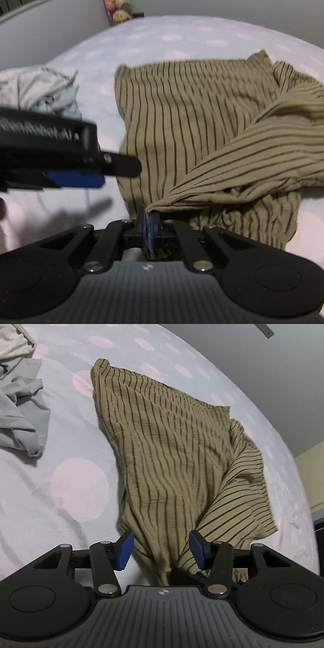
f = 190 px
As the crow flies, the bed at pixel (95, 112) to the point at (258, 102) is 10.6 inches.
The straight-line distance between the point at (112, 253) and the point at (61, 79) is 16.8 inches.
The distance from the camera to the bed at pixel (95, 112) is 11.7 inches.
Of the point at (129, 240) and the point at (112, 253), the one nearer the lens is the point at (112, 253).
